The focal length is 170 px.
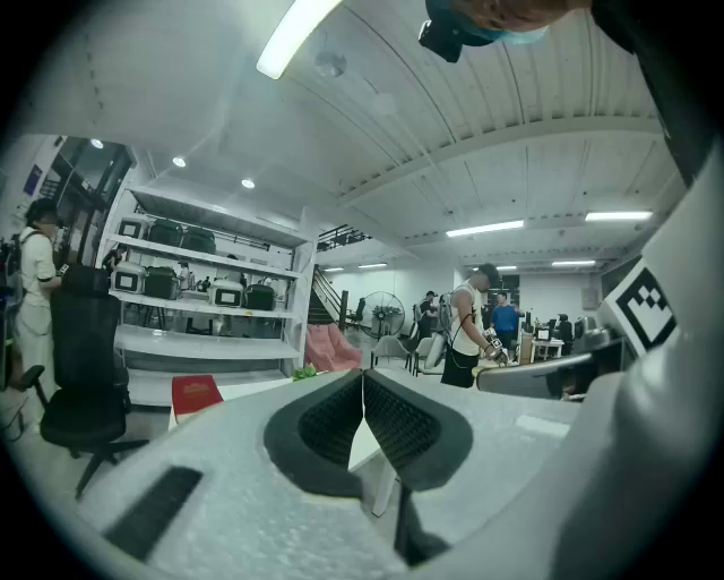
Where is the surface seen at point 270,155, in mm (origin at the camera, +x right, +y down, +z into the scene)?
(-1226, -1739, 1795)

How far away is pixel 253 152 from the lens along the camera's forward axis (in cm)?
169.4

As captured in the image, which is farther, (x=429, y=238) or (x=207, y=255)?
(x=429, y=238)

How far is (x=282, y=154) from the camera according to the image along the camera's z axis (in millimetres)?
1795

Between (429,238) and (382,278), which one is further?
(382,278)

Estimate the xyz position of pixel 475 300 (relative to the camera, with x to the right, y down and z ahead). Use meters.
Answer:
(1.078, 0.144, 1.453)

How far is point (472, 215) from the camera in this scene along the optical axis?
266.9cm

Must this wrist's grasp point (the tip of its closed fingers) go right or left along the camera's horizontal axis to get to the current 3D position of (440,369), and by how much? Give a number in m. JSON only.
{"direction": "right", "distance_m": 1.002}

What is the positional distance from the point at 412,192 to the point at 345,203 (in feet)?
3.525

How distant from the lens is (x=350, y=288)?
6582 mm

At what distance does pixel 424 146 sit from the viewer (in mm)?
1534

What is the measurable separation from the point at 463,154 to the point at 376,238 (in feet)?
8.095

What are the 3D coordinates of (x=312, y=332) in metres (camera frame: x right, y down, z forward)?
(-0.683, 0.643, 2.246)

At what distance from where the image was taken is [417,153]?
1.648 meters

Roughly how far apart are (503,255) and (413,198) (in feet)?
12.351

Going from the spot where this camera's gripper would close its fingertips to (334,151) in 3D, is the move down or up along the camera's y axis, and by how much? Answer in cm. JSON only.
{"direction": "up", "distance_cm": 171.2}

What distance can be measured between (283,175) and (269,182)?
0.241 metres

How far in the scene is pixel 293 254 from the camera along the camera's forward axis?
2.303 meters

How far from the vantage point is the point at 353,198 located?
2.480 metres

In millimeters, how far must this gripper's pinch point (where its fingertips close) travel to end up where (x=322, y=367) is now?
1977

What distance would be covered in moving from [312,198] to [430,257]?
3729mm

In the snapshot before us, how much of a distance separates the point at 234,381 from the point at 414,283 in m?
4.803

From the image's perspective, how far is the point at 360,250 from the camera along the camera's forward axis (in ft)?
18.045

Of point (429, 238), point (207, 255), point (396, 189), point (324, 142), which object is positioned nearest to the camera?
point (207, 255)

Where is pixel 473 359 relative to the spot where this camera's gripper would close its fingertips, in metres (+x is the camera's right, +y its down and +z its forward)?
(1.070, 0.668, 1.307)

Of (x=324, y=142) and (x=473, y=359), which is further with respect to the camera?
(x=324, y=142)

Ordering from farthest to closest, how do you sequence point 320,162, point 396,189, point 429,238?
1. point 429,238
2. point 396,189
3. point 320,162
